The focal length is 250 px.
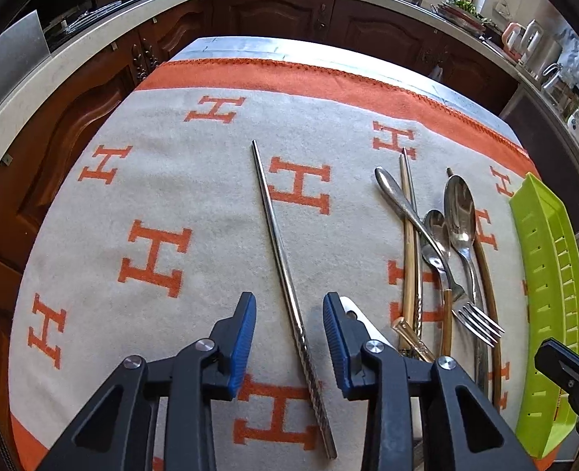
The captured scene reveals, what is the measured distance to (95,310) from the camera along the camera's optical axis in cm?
11.5

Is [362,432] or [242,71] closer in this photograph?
[362,432]

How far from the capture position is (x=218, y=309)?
0.420ft

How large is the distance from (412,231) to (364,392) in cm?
12.7

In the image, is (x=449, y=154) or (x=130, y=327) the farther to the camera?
(x=449, y=154)

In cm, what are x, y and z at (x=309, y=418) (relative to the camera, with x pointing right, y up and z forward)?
(1.1, -9.9, 10.6)

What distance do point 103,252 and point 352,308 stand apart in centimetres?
16.6

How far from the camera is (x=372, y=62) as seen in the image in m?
0.31

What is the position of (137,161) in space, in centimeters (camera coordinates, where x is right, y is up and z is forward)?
(-12.6, 6.2, 16.8)

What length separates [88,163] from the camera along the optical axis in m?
0.16

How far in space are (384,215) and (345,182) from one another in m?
0.04

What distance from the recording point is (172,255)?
13.8cm

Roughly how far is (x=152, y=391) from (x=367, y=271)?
0.13m

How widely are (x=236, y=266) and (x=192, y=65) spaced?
280mm

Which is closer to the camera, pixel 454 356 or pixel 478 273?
pixel 454 356

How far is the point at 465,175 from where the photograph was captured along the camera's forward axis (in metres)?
0.21

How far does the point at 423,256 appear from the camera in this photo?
0.15 metres

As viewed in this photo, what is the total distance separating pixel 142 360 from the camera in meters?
0.07

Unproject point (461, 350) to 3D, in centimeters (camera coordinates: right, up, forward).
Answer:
(12.2, -8.1, 12.8)

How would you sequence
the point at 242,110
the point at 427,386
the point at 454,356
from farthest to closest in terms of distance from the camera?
the point at 242,110, the point at 454,356, the point at 427,386

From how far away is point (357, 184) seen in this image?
0.18m

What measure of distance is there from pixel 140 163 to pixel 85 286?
0.10 metres

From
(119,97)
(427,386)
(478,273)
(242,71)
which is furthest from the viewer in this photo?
(119,97)
